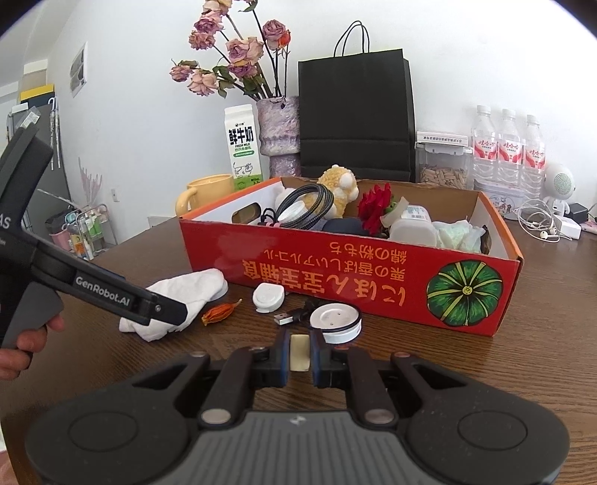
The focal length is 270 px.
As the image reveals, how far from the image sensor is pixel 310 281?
239 mm

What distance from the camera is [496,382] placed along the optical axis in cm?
14.5

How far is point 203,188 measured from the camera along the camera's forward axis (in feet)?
1.55

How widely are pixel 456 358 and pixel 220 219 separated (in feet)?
0.99

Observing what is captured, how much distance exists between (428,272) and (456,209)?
0.23 meters

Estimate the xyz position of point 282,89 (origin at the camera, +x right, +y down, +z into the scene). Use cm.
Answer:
(-4.4, -49.0, 64.1)

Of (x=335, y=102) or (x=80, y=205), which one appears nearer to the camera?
(x=335, y=102)

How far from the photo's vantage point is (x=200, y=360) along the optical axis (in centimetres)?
8.1

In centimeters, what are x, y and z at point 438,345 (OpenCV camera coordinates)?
(10.7, 5.8, 18.7)

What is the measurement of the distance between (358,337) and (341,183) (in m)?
0.23

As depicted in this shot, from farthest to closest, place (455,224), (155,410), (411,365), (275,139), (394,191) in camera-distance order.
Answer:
(275,139) → (394,191) → (455,224) → (411,365) → (155,410)

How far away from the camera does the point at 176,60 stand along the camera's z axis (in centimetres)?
76.7

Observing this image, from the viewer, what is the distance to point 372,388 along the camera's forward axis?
6.8cm

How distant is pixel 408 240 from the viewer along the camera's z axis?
225mm

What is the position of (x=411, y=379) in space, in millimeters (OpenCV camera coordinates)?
(32, 31, 70)

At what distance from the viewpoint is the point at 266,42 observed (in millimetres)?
450

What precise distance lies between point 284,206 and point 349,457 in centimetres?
36.2

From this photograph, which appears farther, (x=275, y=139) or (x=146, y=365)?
(x=275, y=139)

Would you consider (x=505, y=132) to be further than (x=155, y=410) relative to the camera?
Yes

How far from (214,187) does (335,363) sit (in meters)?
0.46

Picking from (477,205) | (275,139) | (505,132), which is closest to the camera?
(477,205)

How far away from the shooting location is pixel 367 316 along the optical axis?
22.7 cm

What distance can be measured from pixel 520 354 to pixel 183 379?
0.23 m
